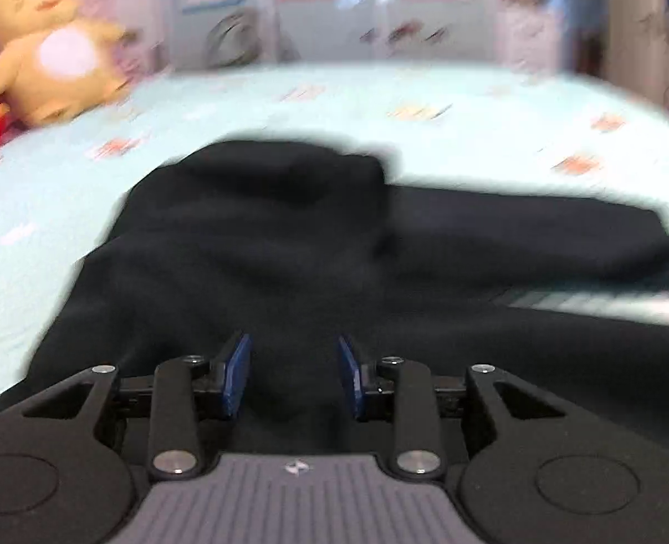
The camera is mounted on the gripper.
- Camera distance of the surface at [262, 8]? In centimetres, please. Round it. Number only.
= 201
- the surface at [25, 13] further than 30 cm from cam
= yes
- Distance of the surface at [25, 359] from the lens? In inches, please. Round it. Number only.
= 9
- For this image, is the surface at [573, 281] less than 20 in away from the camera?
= yes
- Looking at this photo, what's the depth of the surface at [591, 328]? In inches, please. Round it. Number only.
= 7
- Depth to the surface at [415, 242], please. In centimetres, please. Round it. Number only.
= 27
